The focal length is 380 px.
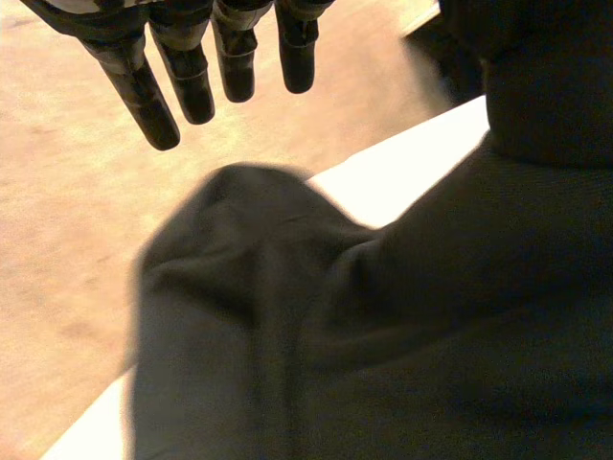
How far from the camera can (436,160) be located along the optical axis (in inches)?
21.73

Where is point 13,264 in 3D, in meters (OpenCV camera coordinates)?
(-0.453, 0.049, 0.574)

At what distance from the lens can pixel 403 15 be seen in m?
1.63

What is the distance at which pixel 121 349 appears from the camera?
64.9 cm

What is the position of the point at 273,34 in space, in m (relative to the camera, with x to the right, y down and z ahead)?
(-0.096, -0.563, 1.061)

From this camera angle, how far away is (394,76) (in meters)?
1.47

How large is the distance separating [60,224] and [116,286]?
0.449 ft

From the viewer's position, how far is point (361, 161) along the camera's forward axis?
0.81 metres

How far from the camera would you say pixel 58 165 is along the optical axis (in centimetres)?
64.1

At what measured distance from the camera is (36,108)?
0.64 meters

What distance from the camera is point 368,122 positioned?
1292mm

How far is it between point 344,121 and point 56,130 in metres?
0.80

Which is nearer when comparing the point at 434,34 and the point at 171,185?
the point at 171,185

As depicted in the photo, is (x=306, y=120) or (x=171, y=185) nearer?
(x=171, y=185)

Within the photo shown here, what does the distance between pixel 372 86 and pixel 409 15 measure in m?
0.59

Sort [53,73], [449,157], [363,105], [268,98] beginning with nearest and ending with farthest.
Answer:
[449,157], [53,73], [268,98], [363,105]

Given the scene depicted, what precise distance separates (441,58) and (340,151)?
1028 mm

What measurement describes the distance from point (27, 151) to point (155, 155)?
0.21 metres

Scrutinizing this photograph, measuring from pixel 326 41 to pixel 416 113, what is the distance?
51.3 cm

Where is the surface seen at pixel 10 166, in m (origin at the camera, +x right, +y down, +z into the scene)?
(-0.475, -0.107, 0.595)

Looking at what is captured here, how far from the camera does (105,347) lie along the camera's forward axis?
63.5 cm

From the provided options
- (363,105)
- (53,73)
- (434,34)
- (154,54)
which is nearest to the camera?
(53,73)

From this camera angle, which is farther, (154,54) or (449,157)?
(154,54)
